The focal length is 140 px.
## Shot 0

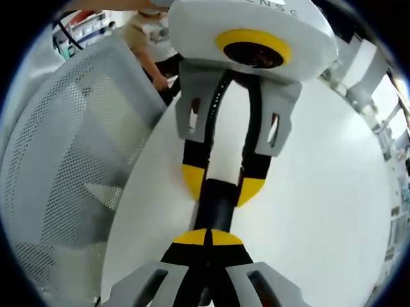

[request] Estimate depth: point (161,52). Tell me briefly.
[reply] Point (161,52) sits about 0.680 m away.
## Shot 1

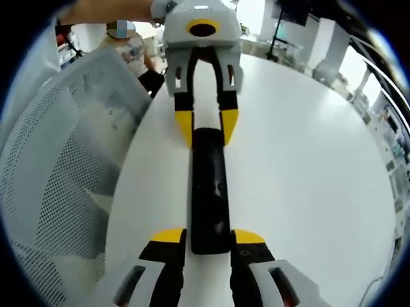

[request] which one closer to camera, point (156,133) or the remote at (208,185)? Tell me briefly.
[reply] The remote at (208,185) is closer to the camera.
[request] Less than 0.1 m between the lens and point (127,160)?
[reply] Nope
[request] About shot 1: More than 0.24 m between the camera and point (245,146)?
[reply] Nope
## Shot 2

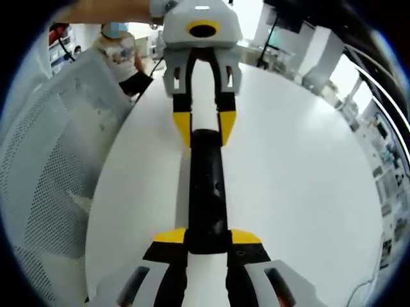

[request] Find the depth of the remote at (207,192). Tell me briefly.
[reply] The depth is 0.127 m.
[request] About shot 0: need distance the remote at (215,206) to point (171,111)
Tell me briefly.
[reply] Around 0.159 m.
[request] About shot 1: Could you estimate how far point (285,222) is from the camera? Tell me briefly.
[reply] Point (285,222) sits about 0.135 m away.
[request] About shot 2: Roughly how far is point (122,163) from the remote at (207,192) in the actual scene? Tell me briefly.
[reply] Around 0.132 m.
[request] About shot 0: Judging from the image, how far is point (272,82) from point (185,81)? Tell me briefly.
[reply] It's about 0.060 m.
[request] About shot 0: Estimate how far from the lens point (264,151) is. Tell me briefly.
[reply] Around 0.101 m.
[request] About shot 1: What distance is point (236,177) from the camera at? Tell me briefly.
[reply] It's roughly 0.162 m from the lens.
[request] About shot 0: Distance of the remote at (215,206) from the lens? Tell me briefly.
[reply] 0.135 m.
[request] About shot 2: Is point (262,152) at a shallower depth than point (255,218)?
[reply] Nope
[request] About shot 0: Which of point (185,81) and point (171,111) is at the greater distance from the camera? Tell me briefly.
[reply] Farther: point (171,111)
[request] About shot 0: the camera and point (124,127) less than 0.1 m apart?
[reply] Nope
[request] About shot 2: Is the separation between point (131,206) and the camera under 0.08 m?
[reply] Nope
